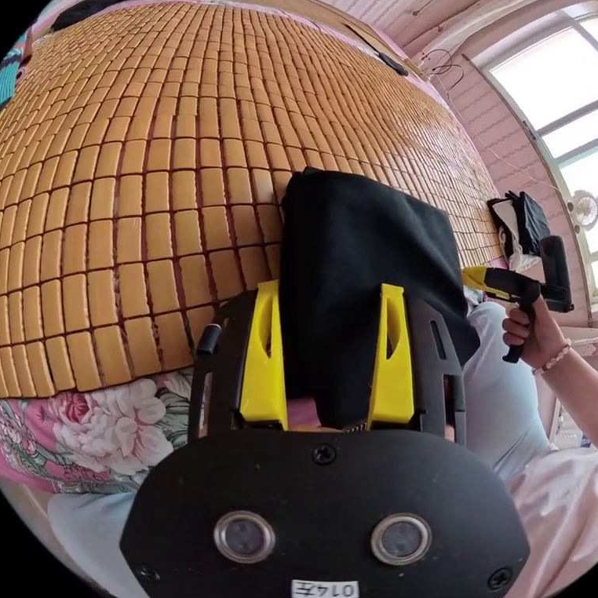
Where along the depth axis is the surface at (x=481, y=355), counting from the camera? [inches] Roughly is fine.

I'd say 13 in.

Where along the depth axis is the surface at (x=289, y=151), counting from the camera? [inches] Roughly is fine.

I'd say 9 in.

Where along the depth axis is the surface at (x=316, y=135), counting from the camera? [inches] Roughly is fine.

I'd say 10 in.

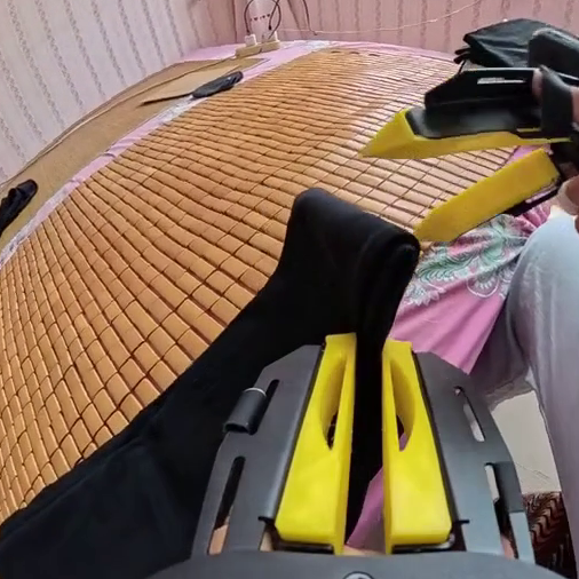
Where along the depth axis is the surface at (x=118, y=363), counting from the camera? [inches] Roughly is fine.

I'd say 15 in.

Where along the depth axis is the surface at (x=378, y=50), counting from the camera? [inches] Roughly is fine.

I'd say 39 in.

Where along the depth axis is the surface at (x=163, y=290), counting from the camera? [inches] Roughly is fine.

I'd say 18 in.

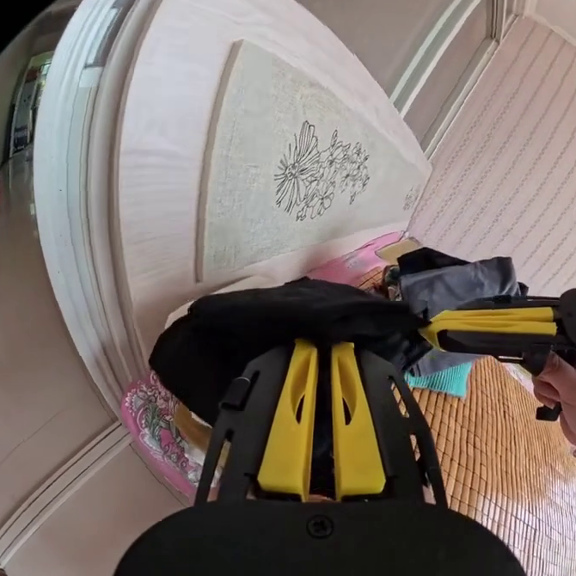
Where along the depth axis is the surface at (x=156, y=256), counting from the camera? [inches] Roughly is fine.

I'd say 13 in.

Where along the depth axis is the surface at (x=371, y=458), counting from the camera? [inches] Roughly is fine.

I'd say 2 in.

Where along the depth axis is the surface at (x=168, y=366), counting from the camera? [inches] Roughly is fine.

I'd say 11 in.

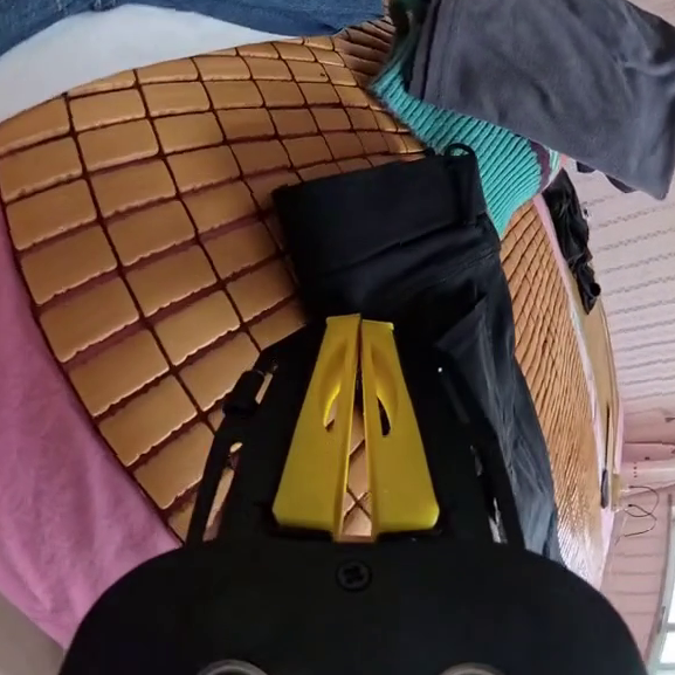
Where along the depth axis is the surface at (x=158, y=383), counting from the camera? [inches] Roughly is fine.

I'd say 5 in.

Where along the depth axis is the surface at (x=564, y=450), counting from the camera? [inches] Roughly is fine.

I'd say 22 in.

Where along the depth axis is the surface at (x=607, y=239), counting from the camera? [inches] Roughly is fine.

I'd say 56 in.

